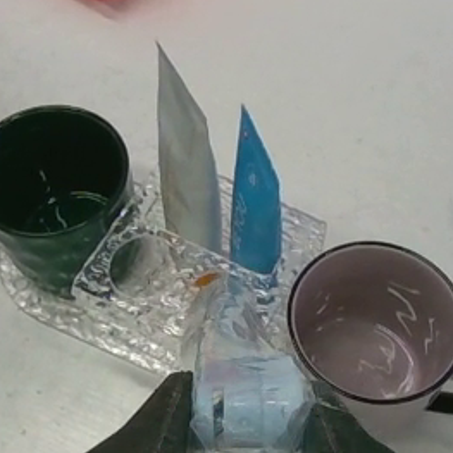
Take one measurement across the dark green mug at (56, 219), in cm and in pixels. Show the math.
Physical span ≈ 10.5 cm
Endpoints: (34, 107), (70, 286)
Apparent span = √((70 − 34)² + (286 − 107)²) = 183 px
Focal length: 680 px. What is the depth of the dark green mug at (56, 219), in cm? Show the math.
Depth = focal length × physical span / apparent span = 680 × 10.5 / 183 = 39.0 cm
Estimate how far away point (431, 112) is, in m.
0.508
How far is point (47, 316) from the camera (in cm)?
42.7
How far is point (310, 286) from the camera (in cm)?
35.4
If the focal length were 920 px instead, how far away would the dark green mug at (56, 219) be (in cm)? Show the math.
Depth = focal length × physical span / apparent span = 920 × 10.5 / 183 = 52.8 cm
